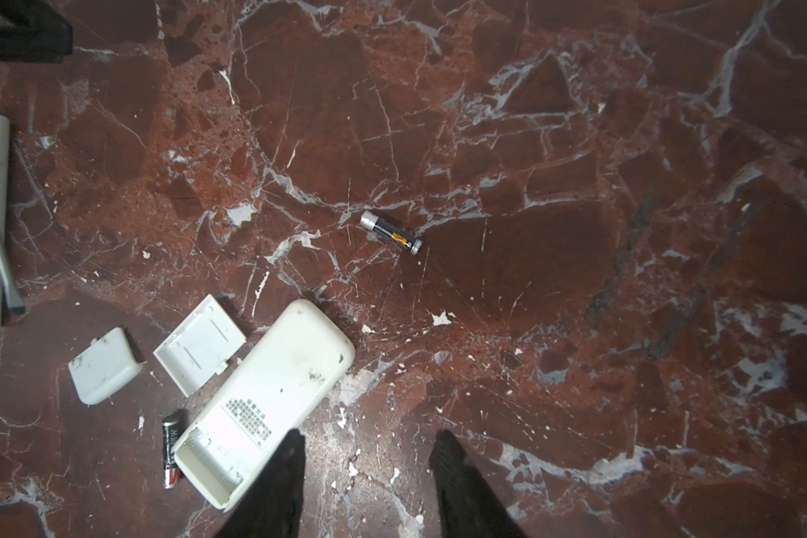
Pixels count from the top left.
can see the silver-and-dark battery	1
